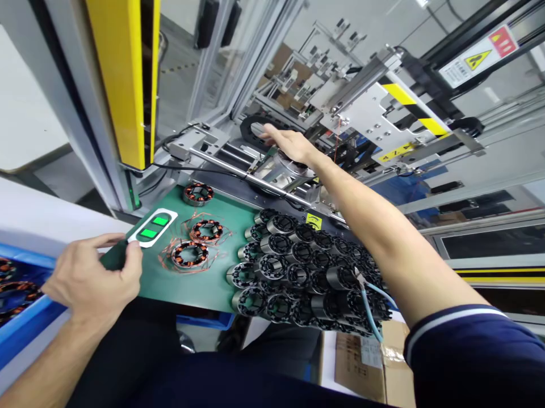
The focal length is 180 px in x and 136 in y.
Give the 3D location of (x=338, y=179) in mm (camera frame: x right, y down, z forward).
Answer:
(123, -61, 331)

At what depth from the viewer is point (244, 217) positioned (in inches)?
18.35

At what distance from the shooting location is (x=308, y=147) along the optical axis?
368mm

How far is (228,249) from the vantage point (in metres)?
0.403

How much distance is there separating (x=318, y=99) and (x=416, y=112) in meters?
0.247

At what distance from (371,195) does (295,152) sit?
183 mm

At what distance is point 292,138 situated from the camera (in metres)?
0.378

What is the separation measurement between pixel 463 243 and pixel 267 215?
1.993 meters

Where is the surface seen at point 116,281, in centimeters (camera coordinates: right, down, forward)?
(-22.2, 14.6, 26.1)

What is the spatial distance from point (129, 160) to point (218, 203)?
209 mm

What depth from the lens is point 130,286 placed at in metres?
0.277

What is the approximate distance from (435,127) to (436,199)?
0.447 meters

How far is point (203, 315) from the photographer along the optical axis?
3.614 feet

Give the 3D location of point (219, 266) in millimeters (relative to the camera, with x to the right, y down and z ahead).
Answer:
(-111, 173, 378)

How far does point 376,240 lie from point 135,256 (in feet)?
1.259

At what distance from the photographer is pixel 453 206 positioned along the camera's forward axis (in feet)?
2.222

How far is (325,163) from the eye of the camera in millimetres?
355

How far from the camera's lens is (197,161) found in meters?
0.379
